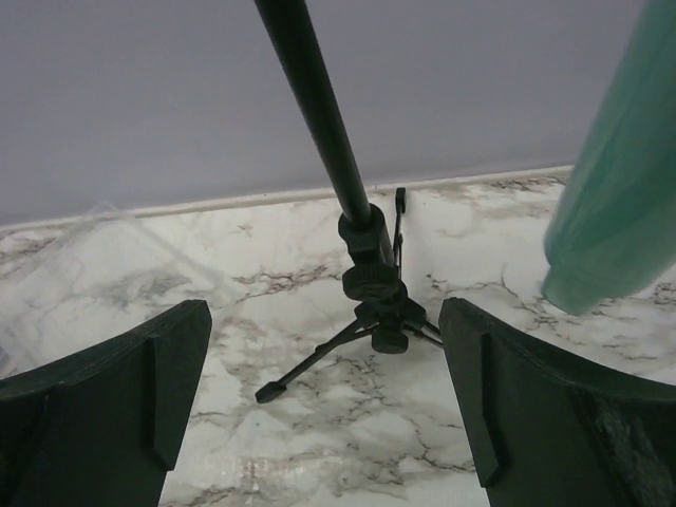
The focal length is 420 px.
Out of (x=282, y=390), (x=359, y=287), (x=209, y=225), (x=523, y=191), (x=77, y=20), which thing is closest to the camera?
(x=359, y=287)

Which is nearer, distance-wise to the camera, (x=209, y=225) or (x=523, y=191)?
(x=523, y=191)

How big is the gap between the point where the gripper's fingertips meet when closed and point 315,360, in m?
0.141

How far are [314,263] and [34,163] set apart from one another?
26.4 centimetres

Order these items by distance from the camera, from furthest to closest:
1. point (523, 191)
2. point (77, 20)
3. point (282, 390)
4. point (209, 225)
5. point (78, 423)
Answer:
point (209, 225) > point (523, 191) > point (282, 390) > point (77, 20) > point (78, 423)

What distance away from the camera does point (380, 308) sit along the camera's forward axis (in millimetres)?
243

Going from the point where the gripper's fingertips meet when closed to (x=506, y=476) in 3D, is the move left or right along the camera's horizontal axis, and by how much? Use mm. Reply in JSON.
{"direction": "right", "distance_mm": 44}

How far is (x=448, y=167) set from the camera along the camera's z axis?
0.348 meters

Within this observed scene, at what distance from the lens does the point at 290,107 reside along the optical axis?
0.962 feet

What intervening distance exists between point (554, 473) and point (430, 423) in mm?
214

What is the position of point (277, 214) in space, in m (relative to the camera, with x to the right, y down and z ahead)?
(-0.057, -0.037, 0.375)

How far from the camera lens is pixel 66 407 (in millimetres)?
72

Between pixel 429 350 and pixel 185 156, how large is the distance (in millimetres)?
251

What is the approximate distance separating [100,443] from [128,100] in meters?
0.278

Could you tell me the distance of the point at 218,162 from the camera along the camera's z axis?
0.352 metres

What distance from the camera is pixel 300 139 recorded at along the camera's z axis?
0.323 meters

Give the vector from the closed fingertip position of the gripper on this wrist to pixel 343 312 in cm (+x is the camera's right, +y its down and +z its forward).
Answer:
(0.8, 2.4, 17.2)

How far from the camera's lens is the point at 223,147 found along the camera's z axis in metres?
0.335

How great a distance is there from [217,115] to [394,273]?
20.4cm

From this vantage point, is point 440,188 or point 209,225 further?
point 209,225

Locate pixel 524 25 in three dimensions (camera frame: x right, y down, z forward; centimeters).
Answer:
(10.3, -12.9, 23.1)

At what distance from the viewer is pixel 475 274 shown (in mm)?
309

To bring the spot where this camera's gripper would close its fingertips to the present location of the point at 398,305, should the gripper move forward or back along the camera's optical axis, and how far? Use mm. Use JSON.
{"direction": "forward", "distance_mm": 93}

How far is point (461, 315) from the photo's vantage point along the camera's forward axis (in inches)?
4.97

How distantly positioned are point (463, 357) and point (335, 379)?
19.0 centimetres

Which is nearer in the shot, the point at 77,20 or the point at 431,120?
the point at 77,20

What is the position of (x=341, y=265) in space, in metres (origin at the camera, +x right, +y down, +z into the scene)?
(0.001, 0.008, 0.338)
